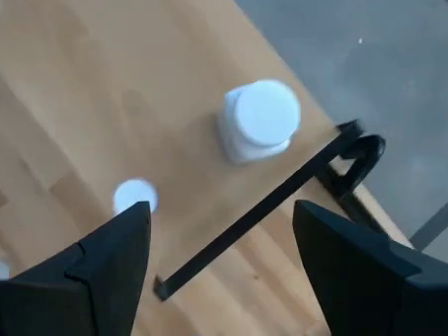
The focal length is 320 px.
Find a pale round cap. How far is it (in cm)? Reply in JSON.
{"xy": [265, 115], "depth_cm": 18.8}
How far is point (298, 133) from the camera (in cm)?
27.4
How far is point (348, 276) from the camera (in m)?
0.075
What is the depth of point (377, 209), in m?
0.419
